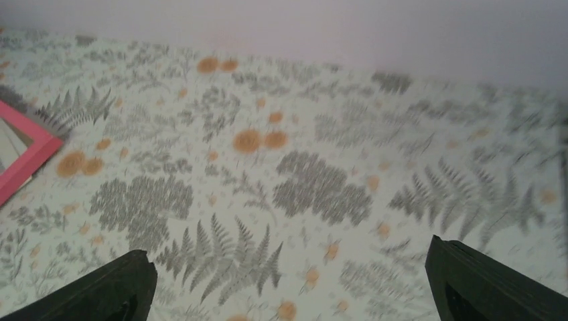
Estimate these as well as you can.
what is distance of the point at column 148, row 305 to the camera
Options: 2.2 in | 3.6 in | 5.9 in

3.6 in

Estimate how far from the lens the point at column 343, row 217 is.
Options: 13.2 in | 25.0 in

13.2 in

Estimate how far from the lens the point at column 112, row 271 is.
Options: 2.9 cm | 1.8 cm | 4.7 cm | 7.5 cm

7.5 cm

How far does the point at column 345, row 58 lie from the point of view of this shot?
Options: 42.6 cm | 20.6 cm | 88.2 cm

42.6 cm

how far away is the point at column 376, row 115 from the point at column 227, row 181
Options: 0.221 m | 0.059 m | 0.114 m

0.221 m

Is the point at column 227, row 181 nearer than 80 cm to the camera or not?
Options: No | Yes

Yes

